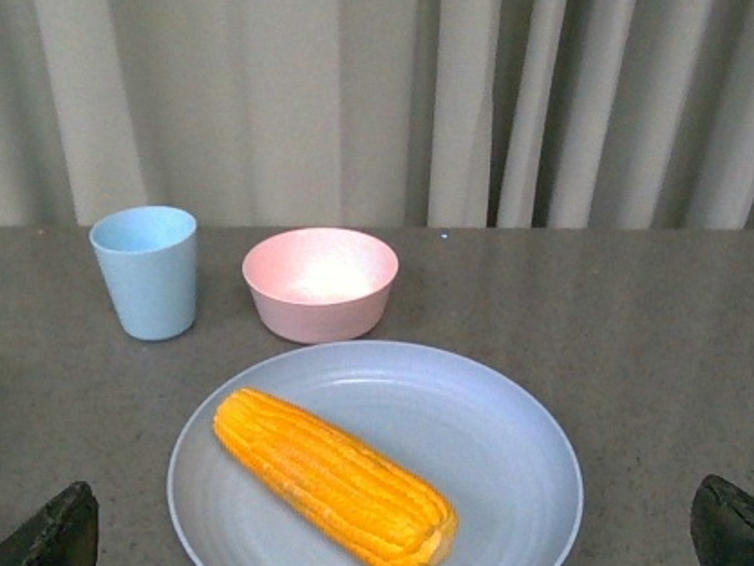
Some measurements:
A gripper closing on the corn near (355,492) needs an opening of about 4.9 cm.
